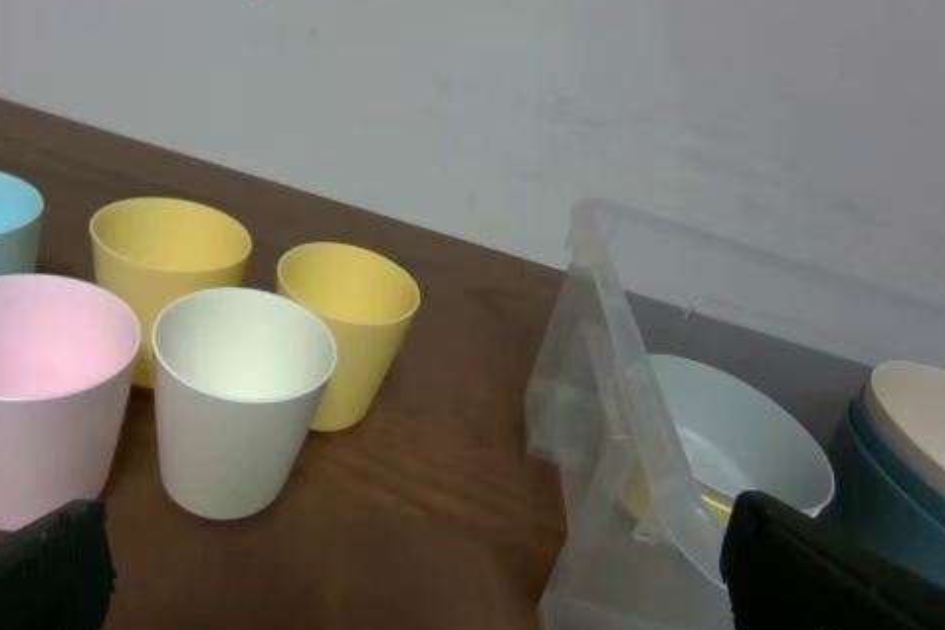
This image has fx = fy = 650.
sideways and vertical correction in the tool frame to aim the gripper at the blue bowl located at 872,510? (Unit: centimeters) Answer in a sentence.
You'd move 24.0cm to the right and 16.7cm down.
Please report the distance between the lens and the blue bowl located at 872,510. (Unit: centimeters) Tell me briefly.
About 32.6cm.
